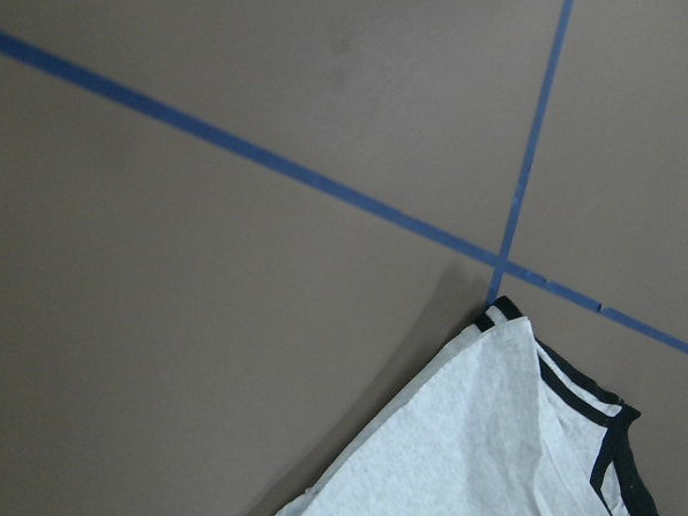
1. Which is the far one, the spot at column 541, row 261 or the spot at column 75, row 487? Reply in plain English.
The farther one is the spot at column 541, row 261.
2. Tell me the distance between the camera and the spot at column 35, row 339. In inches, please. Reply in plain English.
The camera is 10.0 inches from the spot at column 35, row 339.
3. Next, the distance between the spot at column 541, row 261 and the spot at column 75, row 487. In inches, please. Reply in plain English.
They're about 13.5 inches apart.
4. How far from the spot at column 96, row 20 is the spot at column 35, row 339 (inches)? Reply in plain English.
Close to 6.2 inches.
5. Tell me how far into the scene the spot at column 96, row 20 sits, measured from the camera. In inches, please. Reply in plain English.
I'd estimate 10.1 inches.
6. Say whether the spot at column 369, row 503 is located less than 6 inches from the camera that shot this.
No.
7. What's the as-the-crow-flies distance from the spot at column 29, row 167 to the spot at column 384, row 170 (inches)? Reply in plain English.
They're about 7.7 inches apart.
